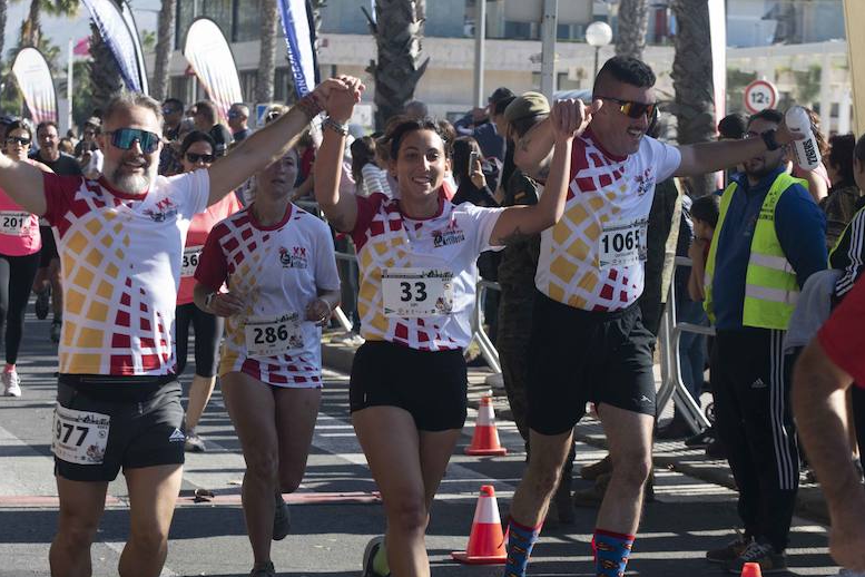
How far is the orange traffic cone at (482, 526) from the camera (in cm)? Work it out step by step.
Edge pixels: (493, 486), (461, 562)
Physical size: about 38.2 cm
Apparent size = sqrt((493 - 461)^2 + (562 - 486)^2) = 82 px
Focal length: about 1940 px
Distance = focal length * physical size / apparent size = 1940 * 38.2 / 82 = 903.8 cm
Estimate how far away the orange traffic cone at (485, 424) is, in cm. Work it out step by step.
Edge pixels: (482, 394), (499, 455)
Physical size: about 40.8 cm
Apparent size = sqrt((499 - 482)^2 + (455 - 394)^2) = 63 px
Distance = focal length * physical size / apparent size = 1940 * 40.8 / 63 = 1256.4 cm
